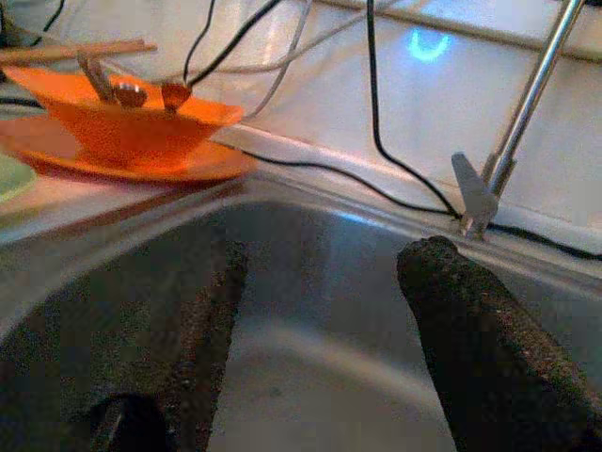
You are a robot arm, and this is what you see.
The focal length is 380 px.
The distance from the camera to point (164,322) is 64 millimeters.
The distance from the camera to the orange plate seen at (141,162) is 333 millimeters.
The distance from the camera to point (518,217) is 434 millimeters.
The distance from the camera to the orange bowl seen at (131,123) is 287 millimeters.
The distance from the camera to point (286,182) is 418 millimeters.
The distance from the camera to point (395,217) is 398 millimeters.
